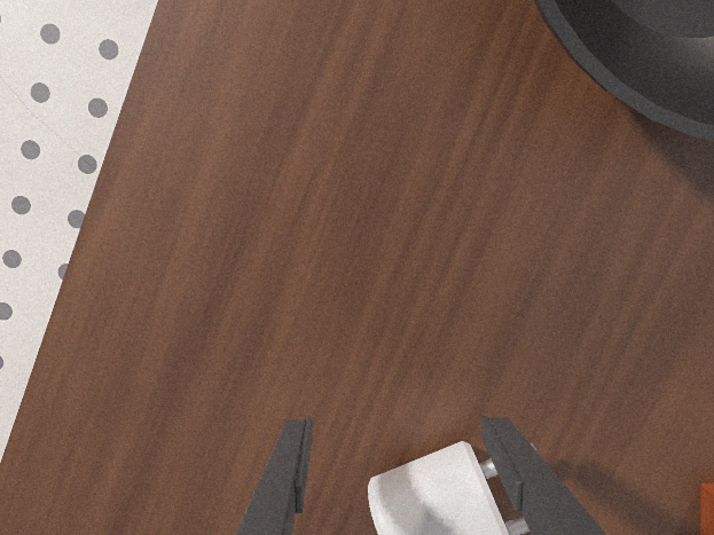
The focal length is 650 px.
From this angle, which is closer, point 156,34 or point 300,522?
point 156,34

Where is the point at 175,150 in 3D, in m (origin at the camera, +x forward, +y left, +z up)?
(0.169, 0.047, 0.030)

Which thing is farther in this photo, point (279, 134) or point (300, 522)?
point (300, 522)

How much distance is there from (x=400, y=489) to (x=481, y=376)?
39mm

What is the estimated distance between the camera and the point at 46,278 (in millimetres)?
177

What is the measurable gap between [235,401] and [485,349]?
0.071 metres

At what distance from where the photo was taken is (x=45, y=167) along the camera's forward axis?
171 millimetres

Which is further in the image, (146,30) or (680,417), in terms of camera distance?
(680,417)

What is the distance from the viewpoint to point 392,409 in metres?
0.184

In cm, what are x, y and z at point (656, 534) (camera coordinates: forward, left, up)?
(19.3, -8.8, -7.9)

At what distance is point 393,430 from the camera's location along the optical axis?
185 millimetres

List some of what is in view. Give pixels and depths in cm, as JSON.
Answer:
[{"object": "charger", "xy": [440, 501], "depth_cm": 16.3}]

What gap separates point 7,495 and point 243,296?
0.296 ft

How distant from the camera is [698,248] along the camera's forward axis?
0.177 metres

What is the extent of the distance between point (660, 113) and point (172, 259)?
0.122 meters

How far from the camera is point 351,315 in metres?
0.178

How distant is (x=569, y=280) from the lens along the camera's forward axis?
0.178 meters

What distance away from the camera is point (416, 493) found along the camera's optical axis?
165 millimetres
